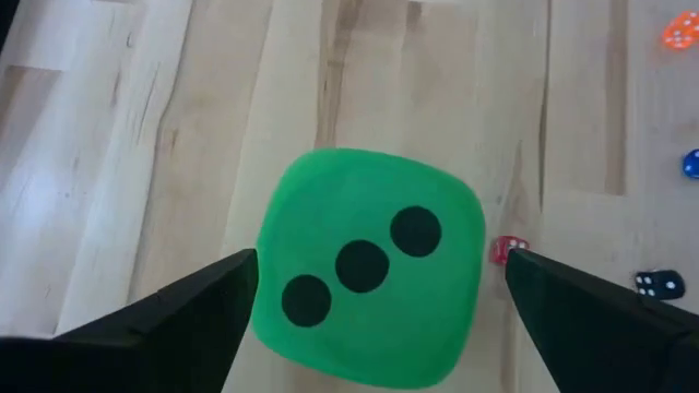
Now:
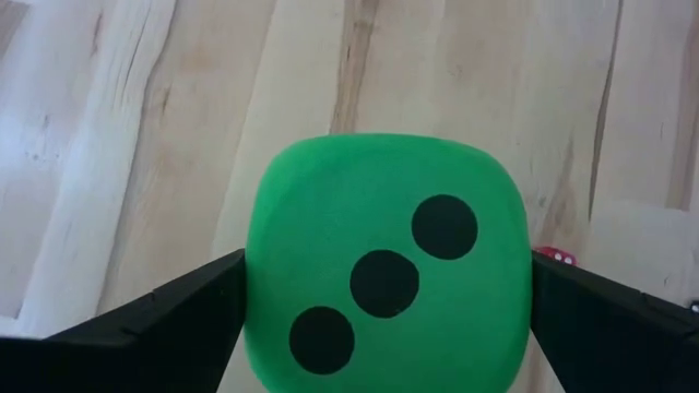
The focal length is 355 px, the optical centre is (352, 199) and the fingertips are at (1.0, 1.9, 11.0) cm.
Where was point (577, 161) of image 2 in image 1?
[525, 162]
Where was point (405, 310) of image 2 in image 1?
[376, 288]
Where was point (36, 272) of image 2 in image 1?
[70, 289]
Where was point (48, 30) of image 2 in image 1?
[76, 89]
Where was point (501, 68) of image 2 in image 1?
[455, 91]
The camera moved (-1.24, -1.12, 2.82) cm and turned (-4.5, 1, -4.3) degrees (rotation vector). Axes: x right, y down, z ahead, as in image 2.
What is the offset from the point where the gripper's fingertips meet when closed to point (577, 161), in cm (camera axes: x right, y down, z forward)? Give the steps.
Same point in image 1: (525, 162)
Lens distortion: small
Without the rotation = (525, 162) rotated by (4.5, -1, 4.3) degrees = (522, 147)
Parallax in x = 522 - 577 = -55 px
Pixels from centre = 522 - 352 = 170 px
Depth = (focal length · move right - pixels from centre · move ahead) / parallax = (355 · (-1.24) - 170 · 2.82) / (-55) = (-440.2 - 479.4) / (-55) = -919.6 / (-55) = 16.7 cm
Right of the camera = (x - centre x) · depth / focal length = (577 - 352) · 16.7 / 355 = 10.6 cm
Down from the camera = (y - centre y) · depth / focal length = (161 - 199) · 16.7 / 355 = -1.8 cm
From the fingertips = (right, down, depth) - fingertips = (10.6, -1.8, 16.7) - (1.0, 1.9, 11.0) = (9.6, -3.7, 5.7) cm
Would closing now pinch that exact spot? no
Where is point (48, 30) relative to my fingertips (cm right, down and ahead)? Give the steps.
Same point in image 1: (76, 89)
Lens distortion: small
Without the rotation = (76, 89) rotated by (4.5, -1, 4.3) degrees = (68, 34)
Parallax in x = 68 - 48 = 20 px
Pixels from centre = 68 - 352 = -284 px
Depth = (focal length · move right - pixels from centre · move ahead) / parallax = (355 · (-1.24) - (-284) · 2.82) / 20 = (-440.2 - (-800.88)) / 20 = 360.68 / 20 = 18.0 cm
Right of the camera ≈ -15.6 cm
Down from the camera ≈ -8.8 cm
From the fingertips = (right, down, depth) - fingertips = (-15.6, -8.8, 18.0) - (1.0, 1.9, 11.0) = (-16.6, -10.7, 7.0) cm
Would closing now pinch that exact spot? no
